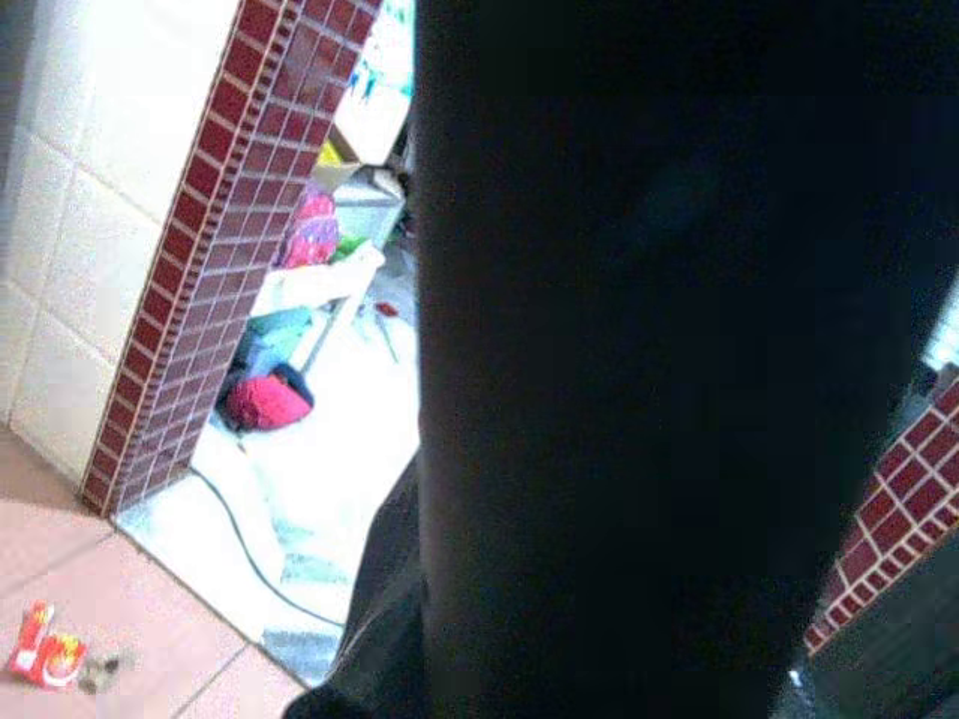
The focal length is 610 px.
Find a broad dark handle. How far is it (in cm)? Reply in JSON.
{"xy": [643, 360], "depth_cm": 5.7}
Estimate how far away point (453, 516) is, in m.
0.070
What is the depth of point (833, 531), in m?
0.065
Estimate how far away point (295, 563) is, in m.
1.075
